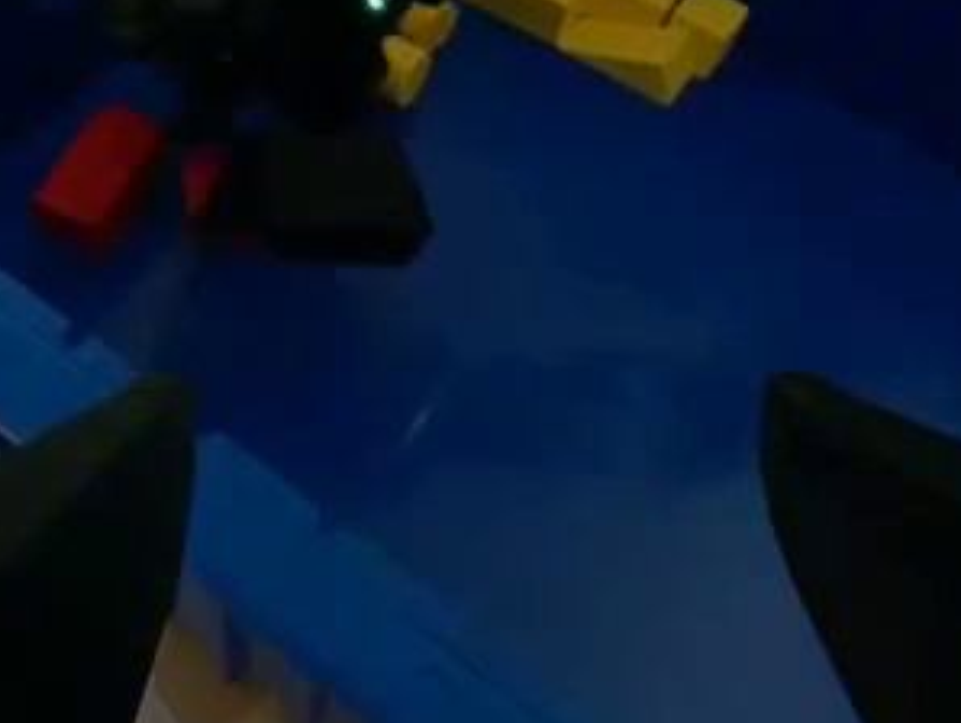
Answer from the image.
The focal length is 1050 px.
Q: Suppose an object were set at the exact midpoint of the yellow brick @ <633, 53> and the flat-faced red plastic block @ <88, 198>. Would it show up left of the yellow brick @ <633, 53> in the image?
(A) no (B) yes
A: B
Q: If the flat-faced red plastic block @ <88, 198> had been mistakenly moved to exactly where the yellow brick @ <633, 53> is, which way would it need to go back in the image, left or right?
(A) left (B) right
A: A
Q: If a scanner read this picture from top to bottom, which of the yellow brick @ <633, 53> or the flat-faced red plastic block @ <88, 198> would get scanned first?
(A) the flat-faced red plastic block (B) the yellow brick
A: B
